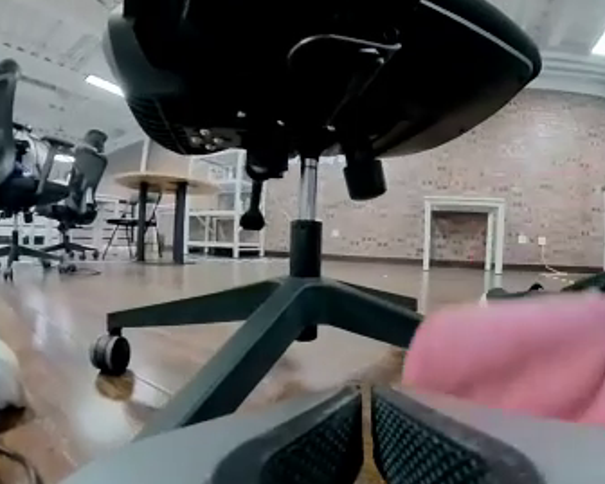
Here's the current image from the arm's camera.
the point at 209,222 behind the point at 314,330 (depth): 384 cm
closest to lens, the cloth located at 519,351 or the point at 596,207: The cloth located at 519,351
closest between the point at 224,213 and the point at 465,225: The point at 465,225
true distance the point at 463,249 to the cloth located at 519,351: 330 cm
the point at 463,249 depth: 285 cm
